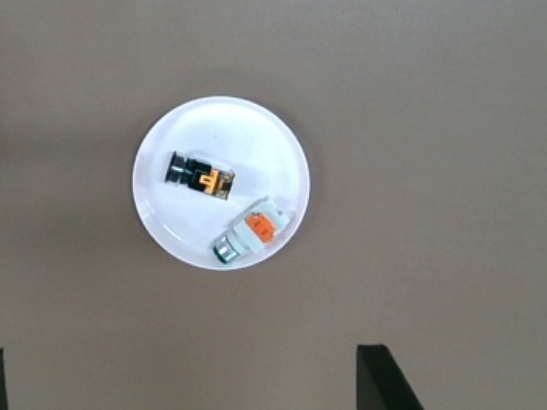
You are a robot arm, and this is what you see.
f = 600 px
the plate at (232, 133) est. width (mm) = 185
